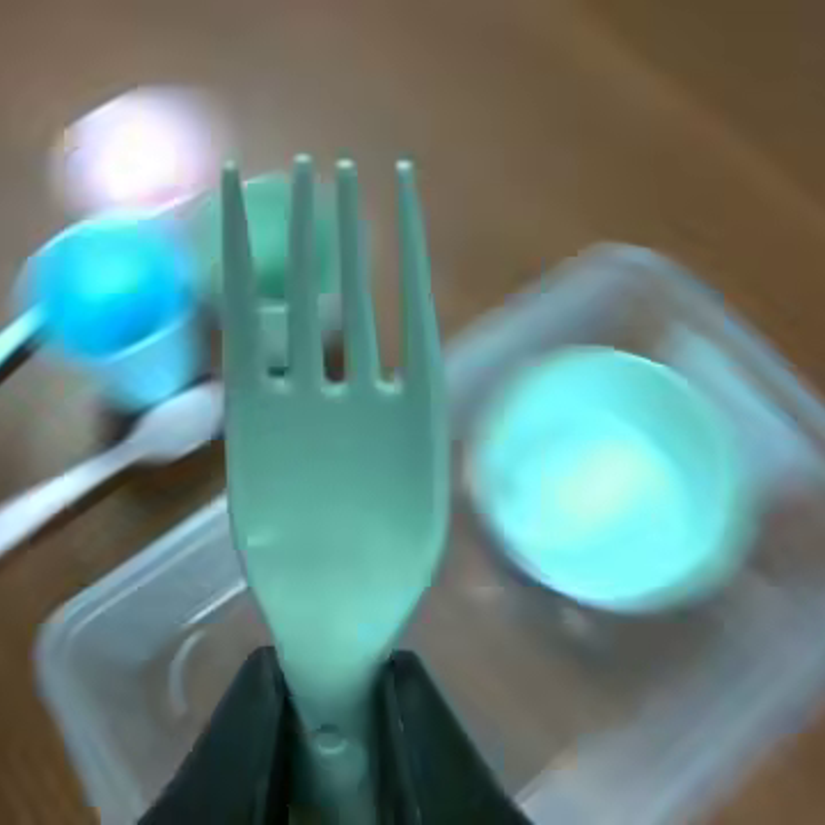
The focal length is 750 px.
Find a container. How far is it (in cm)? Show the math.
Pixel: (624, 709)
Edges: (452, 348), (787, 734)
Size in the image = √((787 - 452)² + (734 - 348)²) = 511 px
Physical size ≈ 25.0 cm
Distance from the camera = focal length × physical size / size in the image = 750 × 25.0 / 511 = 36.7 cm
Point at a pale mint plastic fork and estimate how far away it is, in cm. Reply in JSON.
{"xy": [349, 583], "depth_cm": 8.5}
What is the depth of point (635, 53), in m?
0.526
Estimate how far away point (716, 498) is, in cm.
34.0
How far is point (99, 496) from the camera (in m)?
0.388
